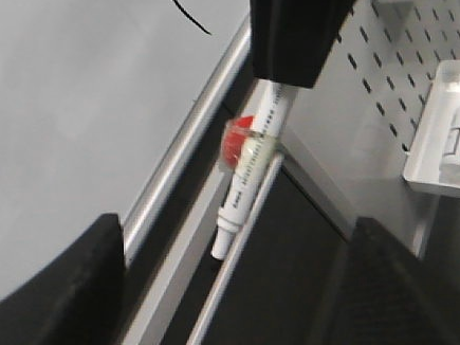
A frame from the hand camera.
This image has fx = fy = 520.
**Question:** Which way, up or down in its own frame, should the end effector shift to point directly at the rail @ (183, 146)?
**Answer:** Down

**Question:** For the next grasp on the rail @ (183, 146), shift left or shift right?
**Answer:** Left

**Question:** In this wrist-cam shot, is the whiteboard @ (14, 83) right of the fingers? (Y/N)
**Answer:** N

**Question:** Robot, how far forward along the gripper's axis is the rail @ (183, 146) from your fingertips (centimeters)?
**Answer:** 22.0 centimeters

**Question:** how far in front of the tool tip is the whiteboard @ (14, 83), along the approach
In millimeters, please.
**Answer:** 161 millimeters

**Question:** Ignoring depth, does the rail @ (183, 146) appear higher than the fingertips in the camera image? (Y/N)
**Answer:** Y

